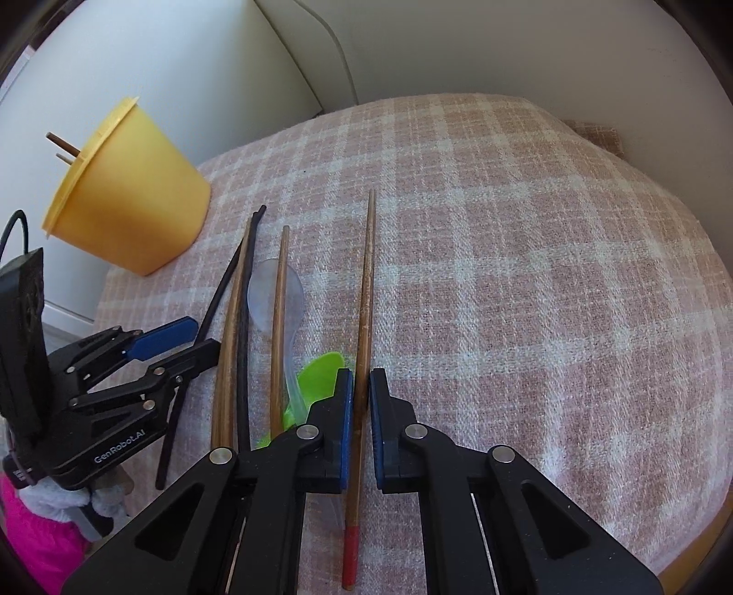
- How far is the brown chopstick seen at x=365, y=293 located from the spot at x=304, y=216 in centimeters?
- ~7.9 cm
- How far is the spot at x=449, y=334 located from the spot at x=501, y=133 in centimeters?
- ~15.0 cm
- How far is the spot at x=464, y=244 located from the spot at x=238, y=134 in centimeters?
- ~46.5 cm
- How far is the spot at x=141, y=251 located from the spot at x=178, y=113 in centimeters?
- ~28.3 cm
